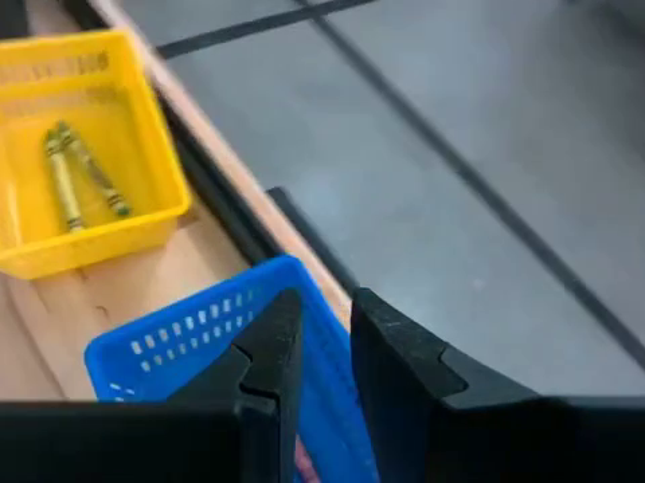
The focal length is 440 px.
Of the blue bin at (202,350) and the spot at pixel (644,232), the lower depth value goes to the blue bin at (202,350).
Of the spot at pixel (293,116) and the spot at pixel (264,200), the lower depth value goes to the spot at pixel (264,200).
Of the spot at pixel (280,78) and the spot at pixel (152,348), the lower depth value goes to the spot at pixel (152,348).
